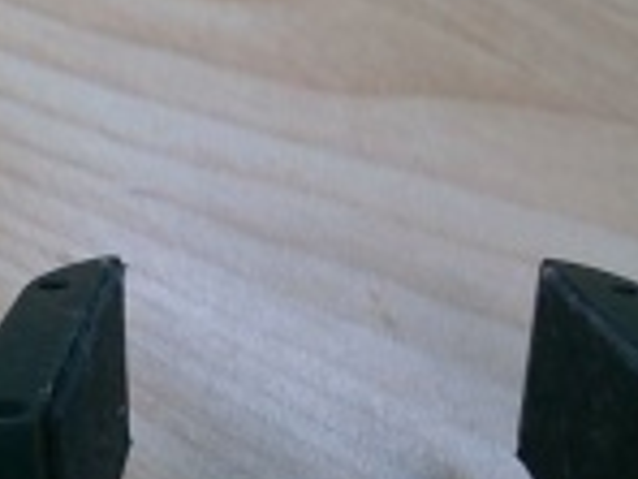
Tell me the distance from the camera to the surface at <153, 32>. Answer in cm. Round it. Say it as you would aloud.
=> sixteen centimetres
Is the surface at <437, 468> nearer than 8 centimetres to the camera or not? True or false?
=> false
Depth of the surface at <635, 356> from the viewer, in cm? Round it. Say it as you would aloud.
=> eight centimetres
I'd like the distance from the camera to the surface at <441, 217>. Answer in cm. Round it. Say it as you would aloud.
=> fourteen centimetres
